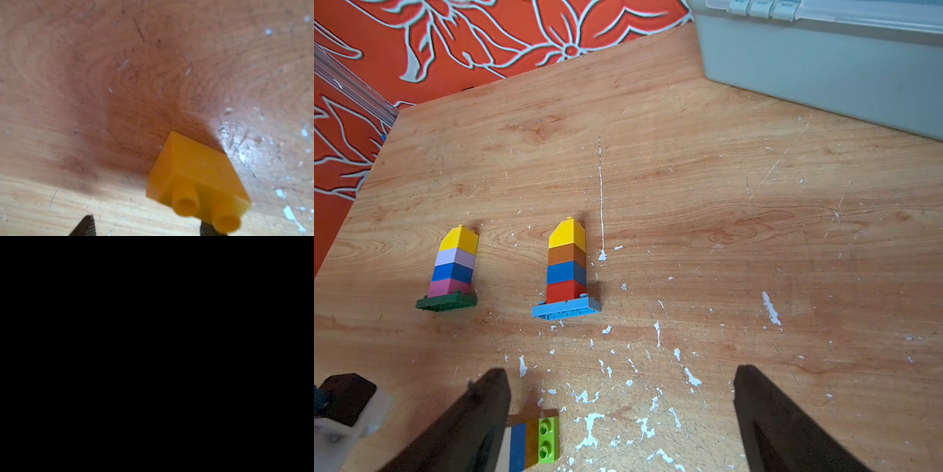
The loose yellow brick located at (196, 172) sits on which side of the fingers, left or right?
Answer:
Right.
